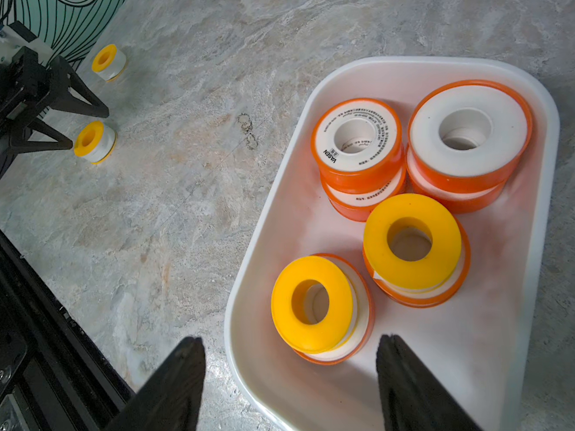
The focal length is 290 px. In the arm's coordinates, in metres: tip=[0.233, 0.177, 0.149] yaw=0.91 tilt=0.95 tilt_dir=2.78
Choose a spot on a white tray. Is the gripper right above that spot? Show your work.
White tray: at (467, 337)
Going straight down, the gripper lands at: (350, 340)
Offset right in the picture ≈ 0.070 m
Offset up in the picture ≈ 0.001 m
Picture right, in the arm's axes = (cos(yaw), sin(yaw)) = (cos(0.91), sin(0.91)) = (0.614, 0.790)
Picture up, in the arm's axes = (-sin(yaw), cos(yaw)) = (-0.790, 0.614)
Move = offset right × picture right + offset up × picture up = 0.070 × (0.614, 0.790) + 0.001 × (-0.790, 0.614) = (0.042, 0.056) m
Target = tip + move = (0.233, 0.177) + (0.042, 0.056) = (0.275, 0.233) m
Length of the move = √(0.042² + 0.056²) = 0.070 m
Lined up (within 0.02 m)? 0.070 ≥ 0.02, so no
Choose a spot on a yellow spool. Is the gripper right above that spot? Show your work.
Yellow spool: at (410, 210)
Going straight down, the gripper lands at: (350, 340)
Offset right in the picture ≈ 0.047 m
Offset up in the picture ≈ 0.072 m
Picture right, in the arm's axes = (cos(yaw), sin(yaw)) = (cos(0.91), sin(0.91)) = (0.614, 0.790)
Picture up, in the arm's axes = (-sin(yaw), cos(yaw)) = (-0.790, 0.614)
Move = offset right × picture right + offset up × picture up = 0.047 × (0.614, 0.790) + 0.072 × (-0.790, 0.614) = (-0.028, 0.081) m
Target = tip + move = (0.233, 0.177) + (-0.028, 0.081) = (0.205, 0.258) m
Length of the move = √((-0.028)² + 0.081²) = 0.086 m
Lined up (within 0.02 m)? 0.086 ≥ 0.02, so no
